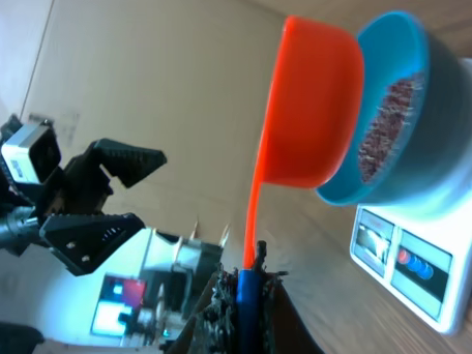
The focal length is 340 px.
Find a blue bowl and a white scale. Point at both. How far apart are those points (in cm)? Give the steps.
Blue bowl: at (405, 52), depth ≈ 31.4 cm
White scale: at (422, 235), depth ≈ 28.6 cm
Gap in the image plane ≈ 16.6 cm
Depth gap = 31.4 - 28.6 = 2.8 cm
Distance = √(gap in the image plane² + depth gap²) = √(16.6² + 2.8²) = 16.8 cm
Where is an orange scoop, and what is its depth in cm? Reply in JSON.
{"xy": [315, 96], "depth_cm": 10.0}
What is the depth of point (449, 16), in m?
0.358
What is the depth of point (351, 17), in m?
0.610
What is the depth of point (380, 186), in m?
0.242
